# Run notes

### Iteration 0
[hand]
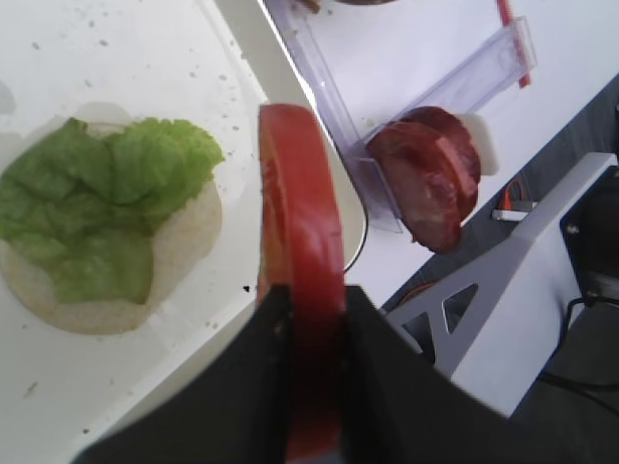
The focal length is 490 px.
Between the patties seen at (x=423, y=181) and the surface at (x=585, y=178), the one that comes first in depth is the patties seen at (x=423, y=181).
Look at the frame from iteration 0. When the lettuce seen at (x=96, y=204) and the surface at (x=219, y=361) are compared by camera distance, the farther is the lettuce seen at (x=96, y=204).
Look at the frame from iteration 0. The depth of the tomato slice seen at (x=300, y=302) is 101 millimeters.

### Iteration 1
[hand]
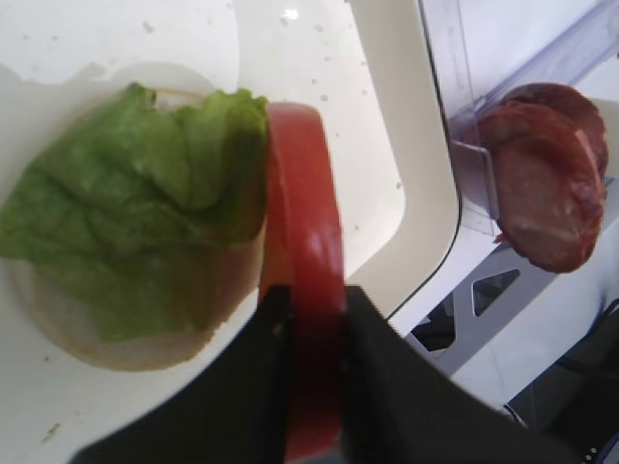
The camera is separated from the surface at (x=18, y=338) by 148 millimeters.
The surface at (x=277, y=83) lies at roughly 166 millimeters from the camera.
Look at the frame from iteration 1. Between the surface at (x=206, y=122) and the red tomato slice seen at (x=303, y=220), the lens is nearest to the red tomato slice seen at (x=303, y=220).
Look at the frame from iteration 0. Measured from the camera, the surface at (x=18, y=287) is 194 millimeters away.
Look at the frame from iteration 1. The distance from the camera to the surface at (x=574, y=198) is 180 millimeters.
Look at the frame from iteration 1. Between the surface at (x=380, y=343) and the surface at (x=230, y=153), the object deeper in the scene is the surface at (x=230, y=153).
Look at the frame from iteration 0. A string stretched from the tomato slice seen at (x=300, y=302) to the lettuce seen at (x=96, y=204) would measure 121 millimeters.
